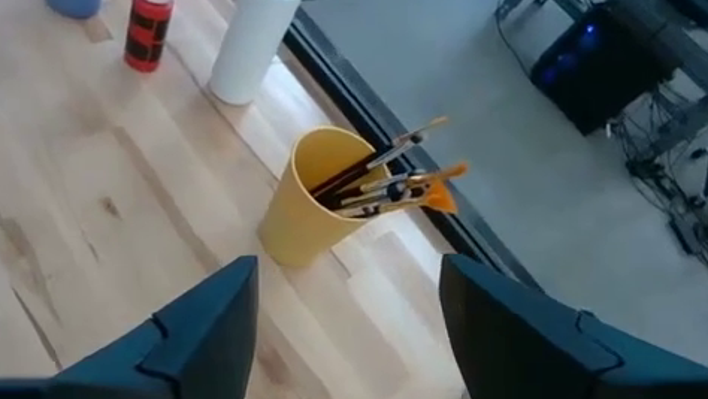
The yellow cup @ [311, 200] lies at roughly 327 millimetres from the camera.
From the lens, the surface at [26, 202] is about 335 millimetres away.
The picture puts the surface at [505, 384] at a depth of 82 millimetres.
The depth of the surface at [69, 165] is 365 millimetres.
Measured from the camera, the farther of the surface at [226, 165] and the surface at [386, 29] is the surface at [386, 29].
